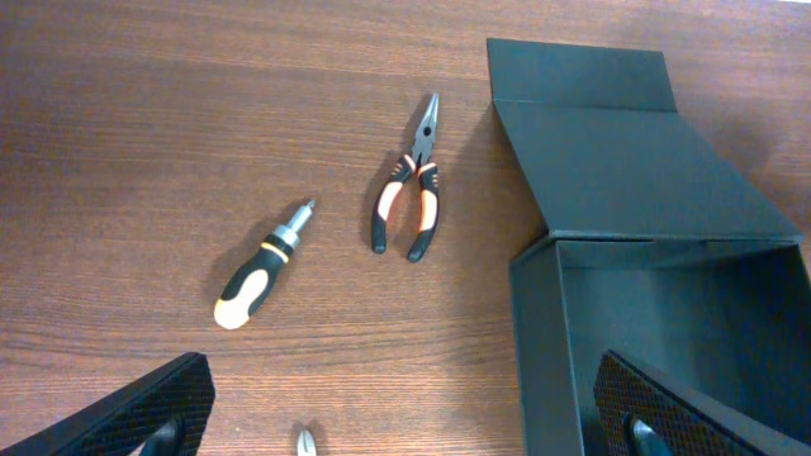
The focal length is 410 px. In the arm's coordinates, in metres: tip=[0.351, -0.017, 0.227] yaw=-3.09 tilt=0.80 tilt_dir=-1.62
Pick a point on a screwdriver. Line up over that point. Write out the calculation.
Screwdriver: pixel (249, 286)
Spot straight below the gripper: (371, 372)
Offset right in the picture ~ -0.092 m
Offset up in the picture ~ 0.057 m
Picture right, in the arm's axes = (cos(yaw), sin(yaw)) = (cos(-3.09), sin(-3.09)) = (-0.999, -0.052)
Picture up, in the arm's axes = (-sin(yaw), cos(yaw)) = (0.052, -0.999)
Move = offset right * picture right + offset up * picture up = -0.092 * (-0.999, -0.052) + 0.057 * (0.052, -0.999) = (0.095, -0.052) m
Goal = tip + move = (0.351, -0.017) + (0.095, -0.052) = (0.446, -0.069) m
Length of the move = sqrt(0.095**2 + (-0.052)**2) = 0.108 m
Already lined up (within 0.02 m)? 0.108 >= 0.02, so no
